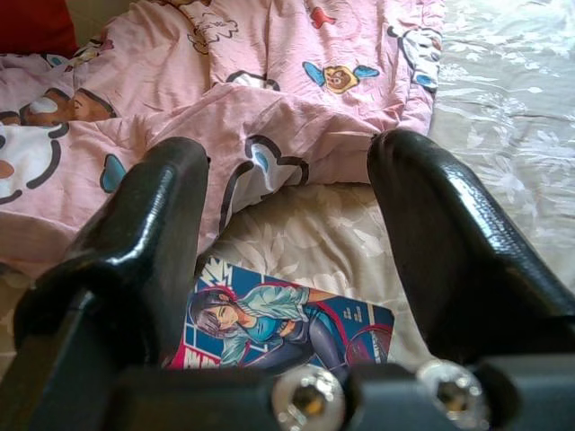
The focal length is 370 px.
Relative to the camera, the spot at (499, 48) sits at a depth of 0.70 metres.
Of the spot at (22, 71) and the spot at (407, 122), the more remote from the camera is the spot at (22, 71).
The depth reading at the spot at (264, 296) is 0.38 metres.
